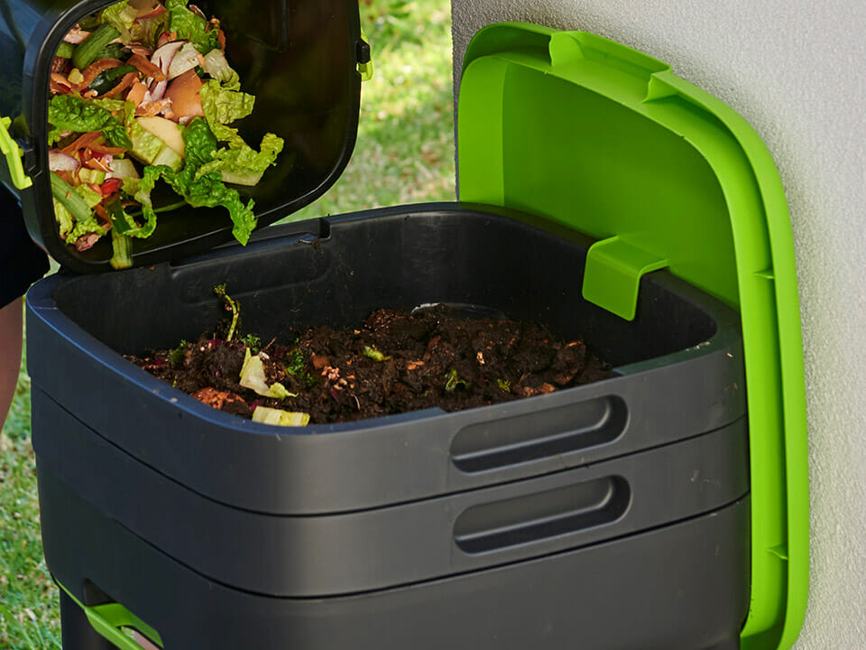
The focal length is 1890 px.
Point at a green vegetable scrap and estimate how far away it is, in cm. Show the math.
Location: (85, 120)
Edge pixels: (48, 107), (128, 134)
Apparent size = √((128 − 48)² + (134 − 107)²) = 84 px
True size ≈ 5.3 cm
Depth = focal length × true size ÷ apparent size = 1890 × 5.3 ÷ 84 = 119.2 cm
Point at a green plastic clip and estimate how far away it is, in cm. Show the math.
Location: (617, 275)
Edge pixels: (603, 308), (630, 244)
Apparent size = √((630 − 603)² + (308 − 244)²) = 69 px
True size ≈ 4.5 cm
Depth = focal length × true size ÷ apparent size = 1890 × 4.5 ÷ 69 = 123.3 cm
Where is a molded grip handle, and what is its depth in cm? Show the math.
Location: (539, 435)
Edge pixels: (451, 455), (628, 413)
Apparent size = √((628 − 451)² + (455 − 413)²) = 182 px
True size ≈ 10.0 cm
Depth = focal length × true size ÷ apparent size = 1890 × 10.0 ÷ 182 = 103.8 cm
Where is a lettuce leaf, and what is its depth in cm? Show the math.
Location: (200, 182)
Edge pixels: (152, 165), (253, 227)
Apparent size = √((253 − 152)² + (227 − 165)²) = 119 px
True size ≈ 8.0 cm
Depth = focal length × true size ÷ apparent size = 1890 × 8.0 ÷ 119 = 127.1 cm
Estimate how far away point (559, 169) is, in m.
1.298
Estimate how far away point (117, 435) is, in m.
1.077
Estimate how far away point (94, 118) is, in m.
1.192
